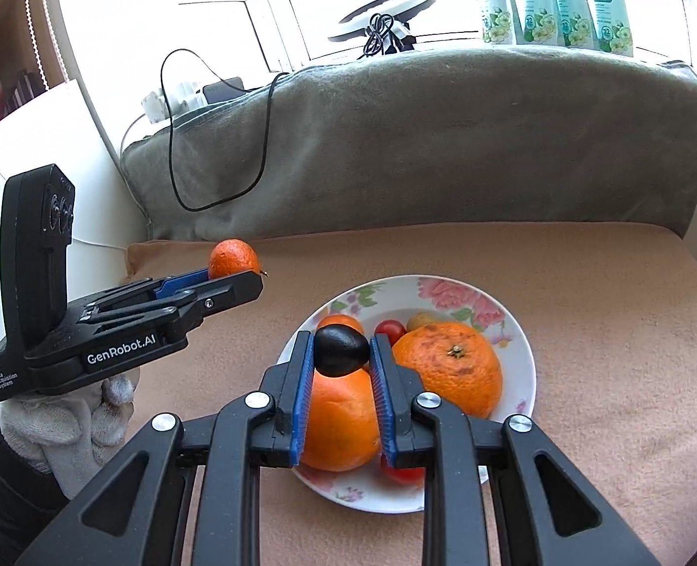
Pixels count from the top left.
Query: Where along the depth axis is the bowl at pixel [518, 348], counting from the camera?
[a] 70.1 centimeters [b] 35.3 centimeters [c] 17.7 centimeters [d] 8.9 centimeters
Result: [c] 17.7 centimeters
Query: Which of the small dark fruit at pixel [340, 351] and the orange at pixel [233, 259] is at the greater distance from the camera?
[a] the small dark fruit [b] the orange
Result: [b] the orange
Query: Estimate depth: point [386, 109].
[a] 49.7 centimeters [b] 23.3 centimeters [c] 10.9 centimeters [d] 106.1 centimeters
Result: [b] 23.3 centimeters
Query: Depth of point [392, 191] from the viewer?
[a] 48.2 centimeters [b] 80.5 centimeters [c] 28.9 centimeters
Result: [c] 28.9 centimeters
